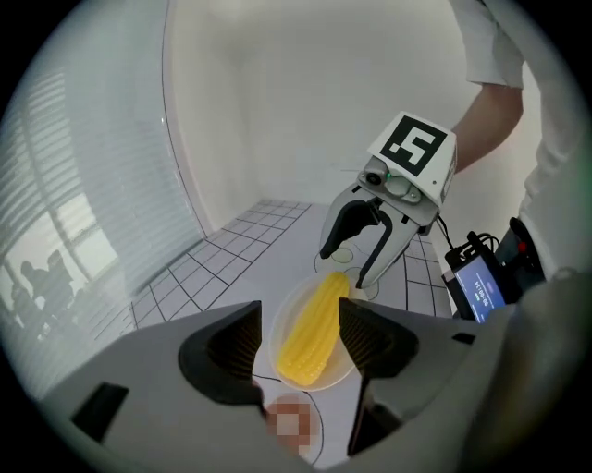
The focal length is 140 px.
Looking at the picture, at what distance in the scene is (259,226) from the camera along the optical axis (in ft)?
1.337

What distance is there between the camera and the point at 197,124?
28.2cm

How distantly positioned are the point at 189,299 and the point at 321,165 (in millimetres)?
496

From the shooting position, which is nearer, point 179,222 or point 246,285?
point 246,285

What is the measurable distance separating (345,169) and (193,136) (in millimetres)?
455

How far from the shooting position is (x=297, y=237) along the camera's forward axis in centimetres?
34.5

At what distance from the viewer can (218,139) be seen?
35.7cm

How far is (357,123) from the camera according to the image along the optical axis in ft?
1.005

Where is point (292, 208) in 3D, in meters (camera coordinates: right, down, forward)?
(-0.015, -0.095, 0.493)

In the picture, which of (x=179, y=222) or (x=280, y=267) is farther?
(x=179, y=222)

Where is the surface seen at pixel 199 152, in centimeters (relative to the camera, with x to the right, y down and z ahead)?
(-28.0, -23.5, 31.8)

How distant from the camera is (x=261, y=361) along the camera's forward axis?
0.447 feet

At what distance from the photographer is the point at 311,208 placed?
1.565 ft

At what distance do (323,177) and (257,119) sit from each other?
32.9 centimetres

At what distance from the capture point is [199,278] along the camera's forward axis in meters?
0.257

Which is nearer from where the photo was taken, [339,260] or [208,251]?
[339,260]

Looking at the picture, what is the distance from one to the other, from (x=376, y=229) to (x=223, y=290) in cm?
38.3

